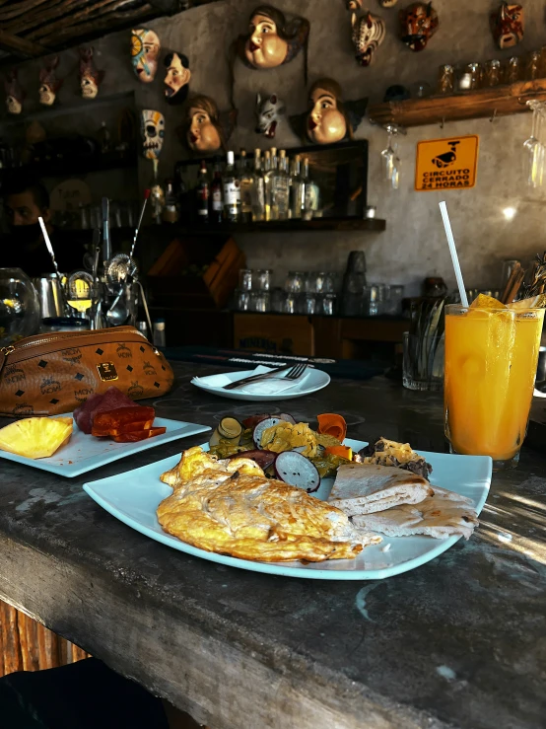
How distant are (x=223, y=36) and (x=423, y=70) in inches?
70.8

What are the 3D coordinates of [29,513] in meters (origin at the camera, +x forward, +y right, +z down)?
(0.71, -0.30, 0.19)

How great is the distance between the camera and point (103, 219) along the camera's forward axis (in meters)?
2.18

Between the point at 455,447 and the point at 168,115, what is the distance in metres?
4.90

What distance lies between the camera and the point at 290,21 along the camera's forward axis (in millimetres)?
4316

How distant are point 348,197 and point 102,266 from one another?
7.81 ft

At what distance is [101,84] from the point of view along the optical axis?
5.42 m

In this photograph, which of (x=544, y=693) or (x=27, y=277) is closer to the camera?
(x=544, y=693)

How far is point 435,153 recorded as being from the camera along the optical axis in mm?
3867

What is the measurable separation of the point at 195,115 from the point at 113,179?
1.49 m

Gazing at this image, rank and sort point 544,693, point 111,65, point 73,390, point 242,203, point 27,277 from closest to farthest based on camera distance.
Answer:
point 544,693
point 73,390
point 27,277
point 242,203
point 111,65

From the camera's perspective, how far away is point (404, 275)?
13.5 ft

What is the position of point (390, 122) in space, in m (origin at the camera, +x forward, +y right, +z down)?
(3.85, 0.80, -1.64)

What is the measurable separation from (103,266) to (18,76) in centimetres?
516

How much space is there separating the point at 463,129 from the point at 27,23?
386cm

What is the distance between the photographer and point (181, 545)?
1.87ft

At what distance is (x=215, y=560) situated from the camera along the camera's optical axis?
1.79ft

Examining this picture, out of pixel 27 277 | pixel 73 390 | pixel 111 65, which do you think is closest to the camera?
pixel 73 390

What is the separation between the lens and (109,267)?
2.21 metres

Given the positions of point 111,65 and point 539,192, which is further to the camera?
point 111,65

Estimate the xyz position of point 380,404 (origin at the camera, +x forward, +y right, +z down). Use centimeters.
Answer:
(132, 25, 9)

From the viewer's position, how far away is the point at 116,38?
525cm

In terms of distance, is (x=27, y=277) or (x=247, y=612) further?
(x=27, y=277)
